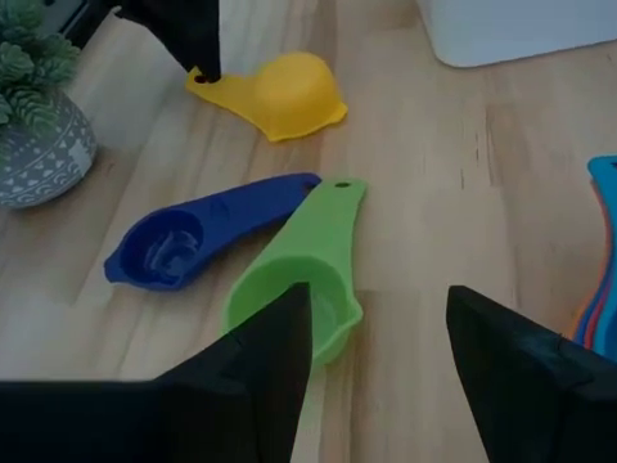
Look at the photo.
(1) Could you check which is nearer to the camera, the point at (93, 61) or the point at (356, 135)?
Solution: The point at (356, 135).
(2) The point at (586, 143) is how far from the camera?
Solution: 227 mm.
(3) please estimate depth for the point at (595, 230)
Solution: 197 mm.
